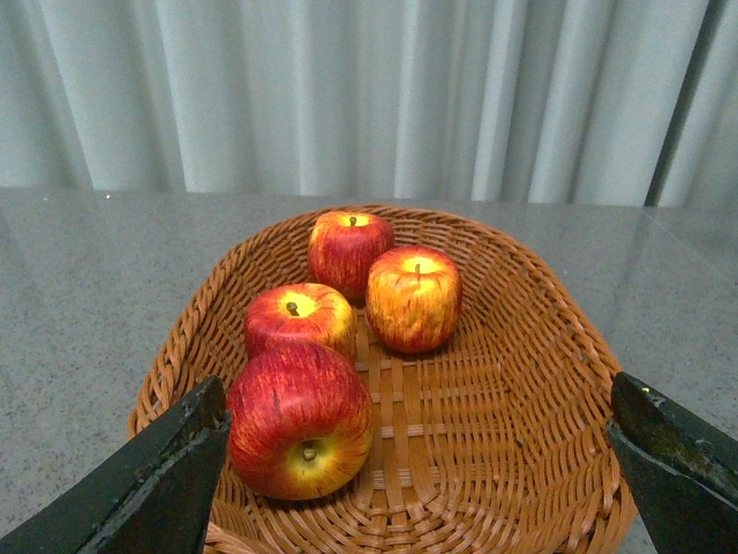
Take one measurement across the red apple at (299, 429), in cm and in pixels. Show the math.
Physical size ~ 7.3 cm
Endpoints: (299, 343), (299, 499)
Size in the image = 499 - 343 = 156 px
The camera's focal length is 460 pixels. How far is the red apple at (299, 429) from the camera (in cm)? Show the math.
Depth = focal length * physical size / size in the image = 460 * 7.3 / 156 = 21.5 cm
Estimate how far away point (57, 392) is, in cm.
31.0
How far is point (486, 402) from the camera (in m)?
0.286
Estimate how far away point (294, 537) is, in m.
0.215
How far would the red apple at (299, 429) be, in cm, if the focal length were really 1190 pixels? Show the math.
Depth = focal length * physical size / size in the image = 1190 * 7.3 / 156 = 55.7 cm
